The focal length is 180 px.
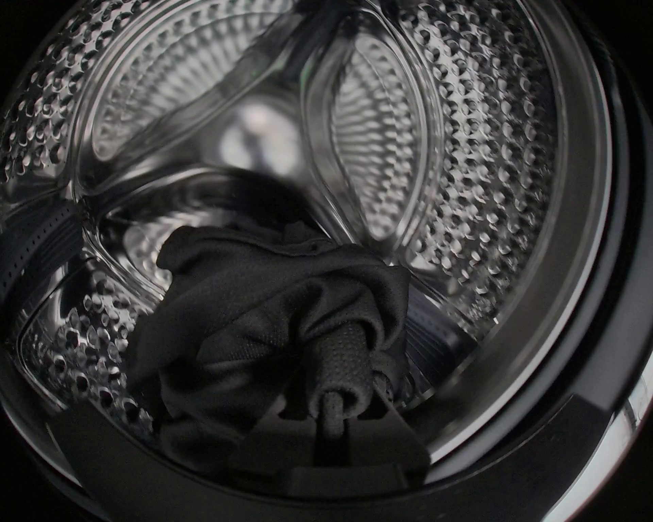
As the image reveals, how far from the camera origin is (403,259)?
0.284m

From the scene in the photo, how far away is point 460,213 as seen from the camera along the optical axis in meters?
0.202

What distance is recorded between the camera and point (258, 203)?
0.170m

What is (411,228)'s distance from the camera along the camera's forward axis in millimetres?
271

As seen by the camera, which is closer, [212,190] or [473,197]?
[212,190]

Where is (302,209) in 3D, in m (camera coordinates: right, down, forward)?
(-0.026, -0.056, 0.189)

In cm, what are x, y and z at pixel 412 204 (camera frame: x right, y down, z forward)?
(13.8, -9.0, 25.9)

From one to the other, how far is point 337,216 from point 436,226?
0.510 ft

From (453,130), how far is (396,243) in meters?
0.198

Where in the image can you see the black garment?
[272, 325]

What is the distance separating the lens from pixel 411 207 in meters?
0.261

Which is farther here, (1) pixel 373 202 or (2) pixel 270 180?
(1) pixel 373 202

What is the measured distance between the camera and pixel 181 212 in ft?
0.484

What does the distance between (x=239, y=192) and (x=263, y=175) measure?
0.029 meters

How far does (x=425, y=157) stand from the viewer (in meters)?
0.224

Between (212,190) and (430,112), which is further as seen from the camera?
(430,112)

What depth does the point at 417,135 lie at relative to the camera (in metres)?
0.210

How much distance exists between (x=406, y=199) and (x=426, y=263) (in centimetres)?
10.6
